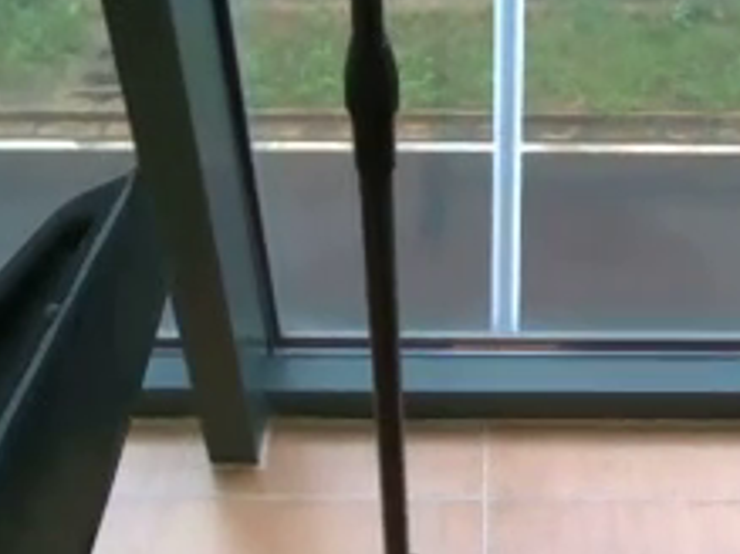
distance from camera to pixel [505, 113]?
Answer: 1.34 m.
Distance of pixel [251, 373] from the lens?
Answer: 1.49 m.
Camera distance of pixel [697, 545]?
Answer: 1.37 m.
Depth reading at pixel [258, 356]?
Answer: 1.51 m.
